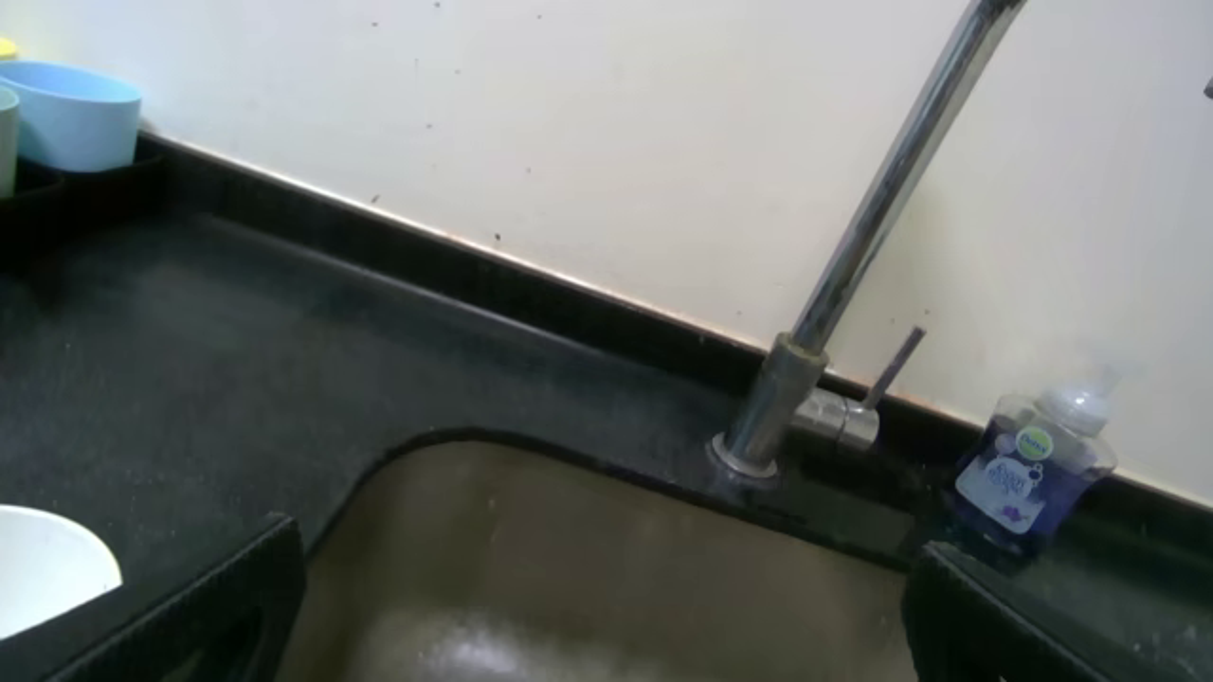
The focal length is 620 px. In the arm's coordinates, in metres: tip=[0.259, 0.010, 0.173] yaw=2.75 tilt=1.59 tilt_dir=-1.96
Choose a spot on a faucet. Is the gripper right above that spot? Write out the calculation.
Faucet: at (853, 268)
Where the gripper would land: below the image
Error right in the image ~ 0.152 m
Error up in the image ~ 0.284 m
Image right, in the arm's axes = (cos(yaw), sin(yaw)) = (cos(2.75), sin(2.75)) = (-0.924, 0.382)
Image up, in the arm's axes = (-sin(yaw), cos(yaw)) = (-0.382, -0.924)
Move = error right * image right + error up * image up = 0.152 * (-0.924, 0.382) + 0.284 * (-0.382, -0.924) = (-0.249, -0.204) m
Target = tip + move = (0.259, 0.010) + (-0.249, -0.204) = (0.010, -0.194) m
Length of the move = sqrt((-0.249)**2 + (-0.204)**2) = 0.322 m
Lined up (within 0.02 m)? 0.322 >= 0.02, so no
